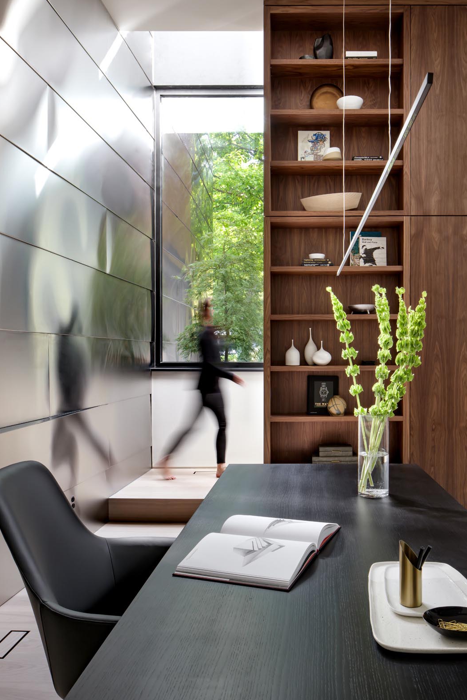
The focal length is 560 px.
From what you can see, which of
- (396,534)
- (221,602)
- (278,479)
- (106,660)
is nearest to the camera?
(106,660)

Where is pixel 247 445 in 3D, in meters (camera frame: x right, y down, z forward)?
(0.12, 0.80, 4.68)

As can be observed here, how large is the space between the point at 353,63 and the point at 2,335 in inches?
107

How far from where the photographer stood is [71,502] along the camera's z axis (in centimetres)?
311

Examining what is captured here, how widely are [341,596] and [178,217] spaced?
4.15 m

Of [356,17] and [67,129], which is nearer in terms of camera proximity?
[67,129]

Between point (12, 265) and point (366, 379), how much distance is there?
7.80 ft

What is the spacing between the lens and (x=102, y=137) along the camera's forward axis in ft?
11.8

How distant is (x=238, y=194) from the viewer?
188 inches

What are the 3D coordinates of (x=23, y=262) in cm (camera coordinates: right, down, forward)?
(-97, -40, 262)

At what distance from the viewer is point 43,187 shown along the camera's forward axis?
9.23 feet

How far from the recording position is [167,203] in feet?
15.9

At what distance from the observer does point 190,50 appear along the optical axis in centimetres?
478

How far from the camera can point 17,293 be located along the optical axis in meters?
2.56

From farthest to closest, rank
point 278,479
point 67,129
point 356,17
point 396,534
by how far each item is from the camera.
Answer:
point 356,17 → point 67,129 → point 278,479 → point 396,534

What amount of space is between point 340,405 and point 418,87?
207 centimetres

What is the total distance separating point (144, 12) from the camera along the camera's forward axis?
12.6ft

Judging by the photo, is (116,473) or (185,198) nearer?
(116,473)

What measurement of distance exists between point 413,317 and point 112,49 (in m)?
3.21

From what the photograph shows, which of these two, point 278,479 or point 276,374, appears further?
point 276,374

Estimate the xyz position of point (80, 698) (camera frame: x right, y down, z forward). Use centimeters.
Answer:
(-21, 48, 76)

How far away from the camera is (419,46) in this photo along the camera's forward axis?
3.58 m

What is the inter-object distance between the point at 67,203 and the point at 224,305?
6.15 feet
